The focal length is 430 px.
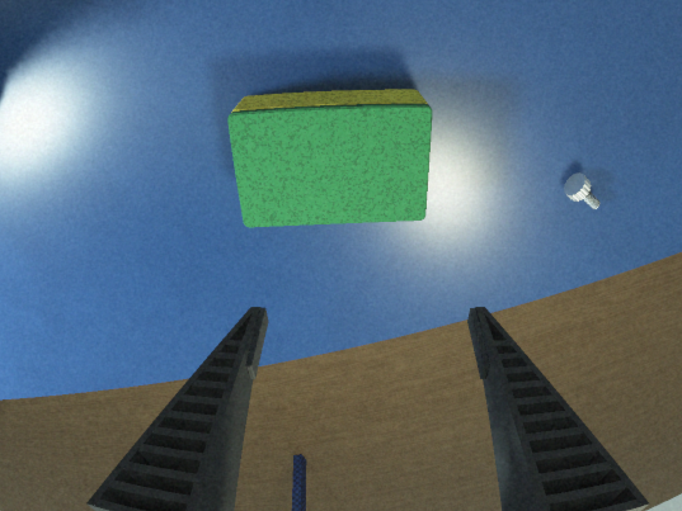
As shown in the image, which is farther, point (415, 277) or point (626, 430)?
point (626, 430)

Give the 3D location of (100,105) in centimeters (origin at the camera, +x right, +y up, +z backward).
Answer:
(-15.6, 9.4, -23.5)

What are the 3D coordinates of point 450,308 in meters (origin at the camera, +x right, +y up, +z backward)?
(0.087, -0.043, -0.336)

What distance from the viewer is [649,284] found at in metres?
1.20

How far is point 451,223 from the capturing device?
0.29 meters

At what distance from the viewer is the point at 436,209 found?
28.3cm

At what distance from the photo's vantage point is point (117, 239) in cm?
29.3

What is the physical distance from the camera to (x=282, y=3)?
0.21m

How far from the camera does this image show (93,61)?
218 mm

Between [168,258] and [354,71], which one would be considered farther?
[168,258]

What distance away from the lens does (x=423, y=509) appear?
83.98 inches

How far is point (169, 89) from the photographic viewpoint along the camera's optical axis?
232mm

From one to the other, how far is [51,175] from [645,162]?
0.44m

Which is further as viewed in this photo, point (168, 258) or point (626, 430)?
point (626, 430)

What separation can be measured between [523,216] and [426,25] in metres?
0.15

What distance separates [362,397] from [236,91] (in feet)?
4.47

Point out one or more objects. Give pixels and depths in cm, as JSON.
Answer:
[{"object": "sponge", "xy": [332, 157], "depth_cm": 22.0}, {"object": "bolt", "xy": [581, 189], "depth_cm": 25.4}]

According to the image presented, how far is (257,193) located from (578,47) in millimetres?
215
